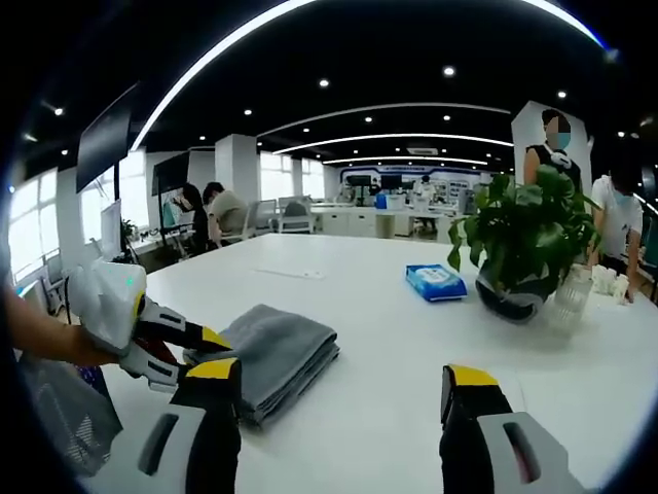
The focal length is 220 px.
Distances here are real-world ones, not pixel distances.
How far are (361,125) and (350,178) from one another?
164.8 centimetres

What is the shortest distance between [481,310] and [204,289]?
719 millimetres

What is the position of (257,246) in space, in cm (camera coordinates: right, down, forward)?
(-41.7, -9.4, 106.8)

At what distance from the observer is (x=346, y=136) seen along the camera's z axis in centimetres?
464.5

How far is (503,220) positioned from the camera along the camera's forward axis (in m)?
0.328

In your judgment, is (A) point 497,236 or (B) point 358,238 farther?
(B) point 358,238

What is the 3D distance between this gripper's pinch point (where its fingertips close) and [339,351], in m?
0.204

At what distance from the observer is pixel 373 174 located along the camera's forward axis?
18.767 ft

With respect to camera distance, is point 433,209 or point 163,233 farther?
point 433,209

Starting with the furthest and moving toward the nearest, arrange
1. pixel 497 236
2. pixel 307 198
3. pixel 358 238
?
pixel 307 198
pixel 358 238
pixel 497 236

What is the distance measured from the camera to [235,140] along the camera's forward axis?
3.360 metres

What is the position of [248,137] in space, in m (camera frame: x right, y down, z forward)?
(-1.832, -2.593, 3.608)

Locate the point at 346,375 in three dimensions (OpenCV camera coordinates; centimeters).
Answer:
(1.2, 14.8, 26.7)

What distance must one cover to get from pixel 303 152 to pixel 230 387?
247.48 inches

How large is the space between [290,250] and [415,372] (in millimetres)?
793

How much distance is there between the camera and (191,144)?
332.2 cm

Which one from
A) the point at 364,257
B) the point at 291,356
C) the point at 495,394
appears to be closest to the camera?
the point at 495,394

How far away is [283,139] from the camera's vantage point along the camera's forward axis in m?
4.633

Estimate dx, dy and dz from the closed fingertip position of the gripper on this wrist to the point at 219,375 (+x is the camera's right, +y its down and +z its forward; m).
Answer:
(-0.068, -0.003, -0.045)

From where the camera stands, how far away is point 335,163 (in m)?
5.719

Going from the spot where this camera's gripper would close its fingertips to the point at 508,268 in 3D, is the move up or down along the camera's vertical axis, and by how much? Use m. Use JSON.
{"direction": "up", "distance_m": 0.049}

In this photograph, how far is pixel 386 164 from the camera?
5.589 m

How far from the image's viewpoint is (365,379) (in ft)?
0.845

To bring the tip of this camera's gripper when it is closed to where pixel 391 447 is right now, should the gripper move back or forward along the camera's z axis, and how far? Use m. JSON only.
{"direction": "forward", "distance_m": 0.029}

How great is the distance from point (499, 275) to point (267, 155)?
5901mm

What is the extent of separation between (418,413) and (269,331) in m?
0.221

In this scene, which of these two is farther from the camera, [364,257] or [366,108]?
[366,108]
